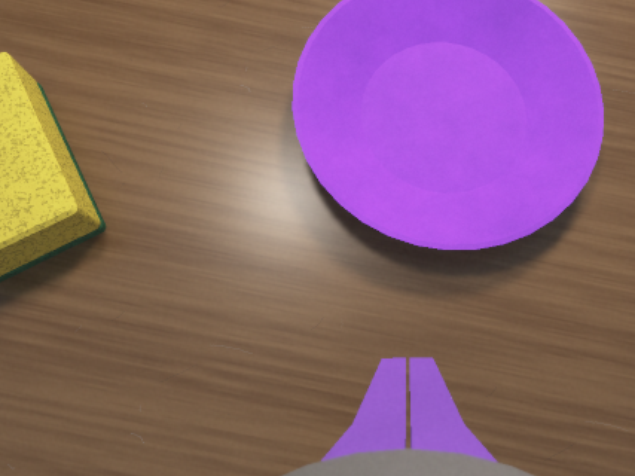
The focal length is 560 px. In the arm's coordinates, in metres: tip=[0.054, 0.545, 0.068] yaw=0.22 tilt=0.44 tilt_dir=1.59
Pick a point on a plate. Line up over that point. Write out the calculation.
Plate: at (448, 109)
Going straight down, the gripper lands at: (381, 382)
Gap right in the picture ~ 0.038 m
Gap up in the picture ~ 0.155 m
Picture right, in the arm's axes = (cos(yaw), sin(yaw)) = (cos(0.22), sin(0.22)) = (0.976, 0.218)
Picture up, in the arm's axes = (-sin(yaw), cos(yaw)) = (-0.218, 0.976)
Move = gap right * picture right + gap up * picture up = 0.038 * (0.976, 0.218) + 0.155 * (-0.218, 0.976) = (0.003, 0.160) m
New position = tip + move = (0.054, 0.545) + (0.003, 0.160) = (0.057, 0.705) m
Distance to move = sqrt(0.003**2 + 0.160**2) = 0.160 m
Lined up before moving (within 0.02 m)? 0.160 >= 0.02, so no
